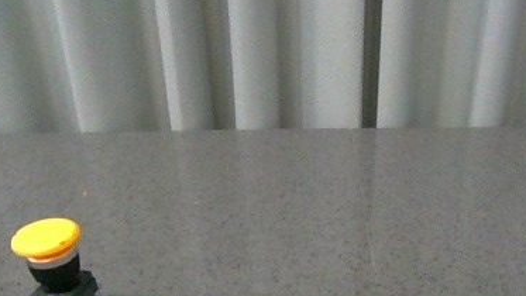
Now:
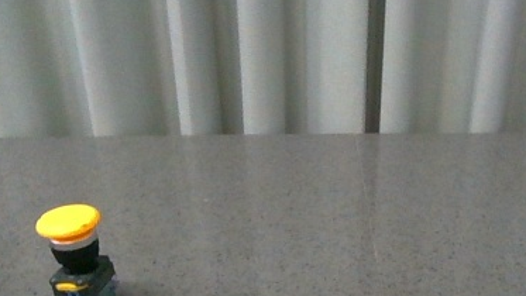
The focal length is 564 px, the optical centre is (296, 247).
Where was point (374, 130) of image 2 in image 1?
[371, 124]
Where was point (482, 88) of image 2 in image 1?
[483, 80]
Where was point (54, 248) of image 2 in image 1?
[31, 266]
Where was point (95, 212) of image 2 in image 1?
[74, 226]
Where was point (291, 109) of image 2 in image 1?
[285, 102]
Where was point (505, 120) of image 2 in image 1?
[506, 113]
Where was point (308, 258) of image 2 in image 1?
[302, 268]
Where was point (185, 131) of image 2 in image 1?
[175, 127]
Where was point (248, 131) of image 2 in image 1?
[241, 126]
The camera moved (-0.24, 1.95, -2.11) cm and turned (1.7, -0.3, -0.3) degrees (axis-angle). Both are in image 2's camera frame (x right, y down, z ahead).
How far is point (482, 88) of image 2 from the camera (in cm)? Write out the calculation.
Same point in image 1: (483, 80)
Lens distortion: small
Without the rotation = (483, 80) rotated by (-1.7, 0.3, 0.3) degrees = (486, 99)
Parallax in y = 99 − 88 = 11 px
Pixels from centre = 99 − 247 = -148 px
Depth = (focal length × move down − pixels from centre × move ahead) / parallax = (564 × 1.95 − (-148) × (-2.11)) / 11 = (1099.8 − 312.28) / 11 = 787.52 / 11 = 71.6 cm
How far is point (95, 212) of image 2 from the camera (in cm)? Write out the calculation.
Same point in image 1: (74, 226)
Lens distortion: small
Without the rotation = (74, 226) rotated by (-1.7, 0.3, 0.3) degrees = (78, 242)
Parallax in y = 242 − 212 = 30 px
Pixels from centre = 242 − 247 = -5 px
Depth = (focal length × move down − pixels from centre × move ahead) / parallax = (564 × 1.95 − (-5) × (-2.11)) / 30 = (1099.8 − 10.55) / 30 = 1089.25 / 30 = 36.3 cm
